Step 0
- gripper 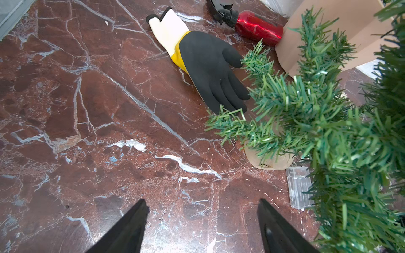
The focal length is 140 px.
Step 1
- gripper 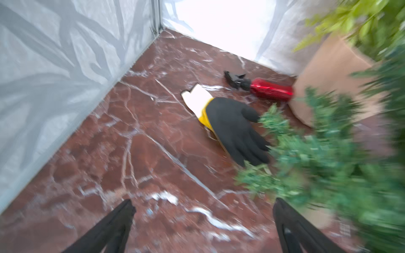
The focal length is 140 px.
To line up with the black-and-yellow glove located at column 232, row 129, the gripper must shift right.
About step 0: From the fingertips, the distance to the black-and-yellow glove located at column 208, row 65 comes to 0.235 metres.
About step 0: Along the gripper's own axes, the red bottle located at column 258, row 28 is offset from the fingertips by 0.133 metres right, 0.129 metres up and 0.329 metres forward.
